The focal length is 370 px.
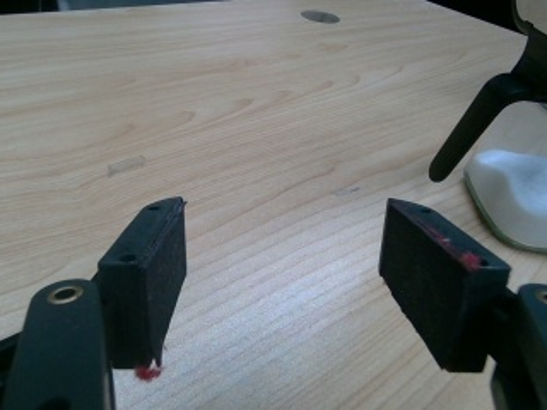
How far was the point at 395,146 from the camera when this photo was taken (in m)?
0.260

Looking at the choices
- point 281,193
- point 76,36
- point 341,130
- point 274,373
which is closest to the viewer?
point 274,373

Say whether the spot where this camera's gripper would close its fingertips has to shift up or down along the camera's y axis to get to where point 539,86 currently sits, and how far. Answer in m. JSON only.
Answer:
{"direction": "up", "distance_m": 0.057}

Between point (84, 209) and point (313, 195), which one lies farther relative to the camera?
point (313, 195)

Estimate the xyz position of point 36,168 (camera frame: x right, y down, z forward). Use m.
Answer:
(-0.127, -0.020, 0.189)

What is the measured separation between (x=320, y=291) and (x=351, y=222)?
4.9 centimetres

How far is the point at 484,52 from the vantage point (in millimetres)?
448

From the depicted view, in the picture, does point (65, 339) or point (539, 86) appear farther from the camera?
point (539, 86)

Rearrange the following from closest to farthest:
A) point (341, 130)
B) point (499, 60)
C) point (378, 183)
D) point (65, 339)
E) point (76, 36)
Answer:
point (65, 339) → point (378, 183) → point (341, 130) → point (76, 36) → point (499, 60)

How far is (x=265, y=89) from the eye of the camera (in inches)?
11.67

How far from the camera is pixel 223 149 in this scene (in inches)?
8.97

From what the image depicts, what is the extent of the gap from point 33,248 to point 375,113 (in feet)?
0.808

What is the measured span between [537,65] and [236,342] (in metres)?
0.171

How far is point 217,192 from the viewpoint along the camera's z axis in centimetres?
19.8

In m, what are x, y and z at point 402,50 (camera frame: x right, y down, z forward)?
(0.140, -0.169, 0.413)

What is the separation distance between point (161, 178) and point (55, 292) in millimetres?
140

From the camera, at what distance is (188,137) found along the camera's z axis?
23.2 cm

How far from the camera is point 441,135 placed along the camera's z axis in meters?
0.281

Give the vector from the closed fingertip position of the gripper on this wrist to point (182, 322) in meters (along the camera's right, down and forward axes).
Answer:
(-0.038, 0.039, 0.027)

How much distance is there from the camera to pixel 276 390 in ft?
0.419

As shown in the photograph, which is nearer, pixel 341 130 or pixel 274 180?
pixel 274 180

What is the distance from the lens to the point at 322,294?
161 millimetres

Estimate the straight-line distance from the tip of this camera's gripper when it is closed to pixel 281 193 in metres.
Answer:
0.093

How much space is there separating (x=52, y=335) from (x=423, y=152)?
252 millimetres

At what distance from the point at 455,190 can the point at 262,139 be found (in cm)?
12.3

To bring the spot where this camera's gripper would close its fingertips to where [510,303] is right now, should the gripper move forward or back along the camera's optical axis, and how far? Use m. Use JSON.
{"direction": "back", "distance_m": 0.044}

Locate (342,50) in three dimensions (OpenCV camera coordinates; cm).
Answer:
(7.1, -16.0, 38.7)
